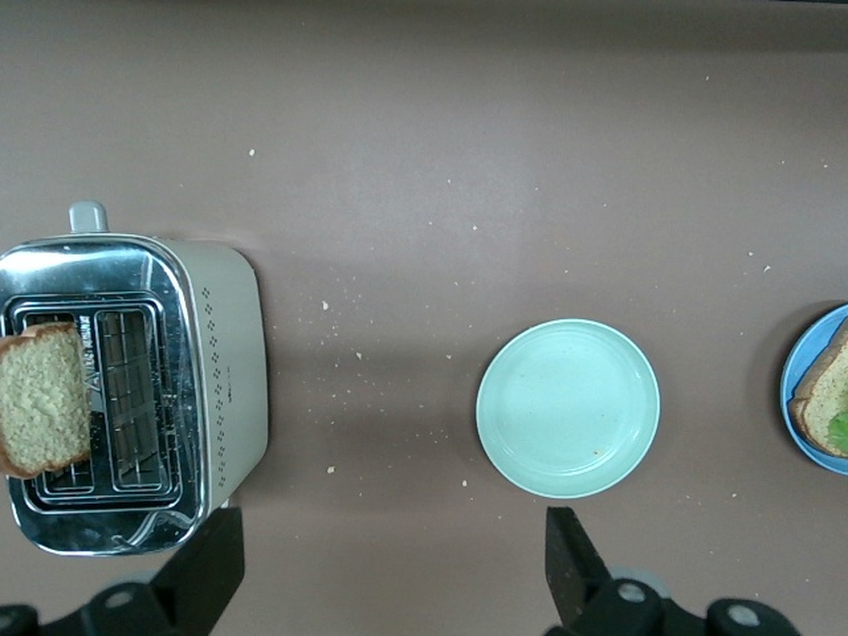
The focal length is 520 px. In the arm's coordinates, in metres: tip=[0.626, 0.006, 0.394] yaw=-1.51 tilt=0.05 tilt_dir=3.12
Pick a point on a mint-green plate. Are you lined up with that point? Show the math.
Mint-green plate: at (570, 391)
Spot straight below the gripper: (420, 330)
Error right in the picture ≈ 0.163 m
Error up in the picture ≈ -0.070 m
Picture right, in the arm's axes = (cos(yaw), sin(yaw)) = (cos(-1.51), sin(-1.51)) = (0.061, -0.998)
Picture up, in the arm's axes = (-sin(yaw), cos(yaw)) = (0.998, 0.061)
Move = error right × picture right + error up × picture up = 0.163 × (0.061, -0.998) + (-0.070) × (0.998, 0.061) = (-0.060, -0.167) m
Target = tip + move = (0.626, 0.006) + (-0.060, -0.167) = (0.566, -0.161) m
Distance to move = √((-0.060)² + (-0.167)²) = 0.177 m
Lined up (within 0.02 m)? 0.177 ≥ 0.02, so no
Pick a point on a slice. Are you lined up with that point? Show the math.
Slice: at (45, 416)
Spot straight below the gripper: (420, 330)
Error right in the picture ≈ -0.267 m
Error up in the picture ≈ -0.028 m
Picture right, in the arm's axes = (cos(yaw), sin(yaw)) = (cos(-1.51), sin(-1.51)) = (0.061, -0.998)
Picture up, in the arm's axes = (-sin(yaw), cos(yaw)) = (0.998, 0.061)
Move = error right × picture right + error up × picture up = -0.267 × (0.061, -0.998) + (-0.028) × (0.998, 0.061) = (-0.044, 0.265) m
Target = tip + move = (0.626, 0.006) + (-0.044, 0.265) = (0.582, 0.271) m
Distance to move = √((-0.044)² + 0.265²) = 0.269 m
Lined up (within 0.02 m)? 0.269 ≥ 0.02, so no
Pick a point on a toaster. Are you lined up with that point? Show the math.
Toaster: at (166, 314)
Spot straight below the gripper: (420, 330)
Error right in the picture ≈ -0.182 m
Error up in the picture ≈ 0.043 m
Picture right, in the arm's axes = (cos(yaw), sin(yaw)) = (cos(-1.51), sin(-1.51)) = (0.061, -0.998)
Picture up, in the arm's axes = (-sin(yaw), cos(yaw)) = (0.998, 0.061)
Move = error right × picture right + error up × picture up = -0.182 × (0.061, -0.998) + 0.043 × (0.998, 0.061) = (0.032, 0.184) m
Target = tip + move = (0.626, 0.006) + (0.032, 0.184) = (0.658, 0.190) m
Distance to move = √(0.032² + 0.184²) = 0.187 m
Lined up (within 0.02 m)? 0.187 ≥ 0.02, so no
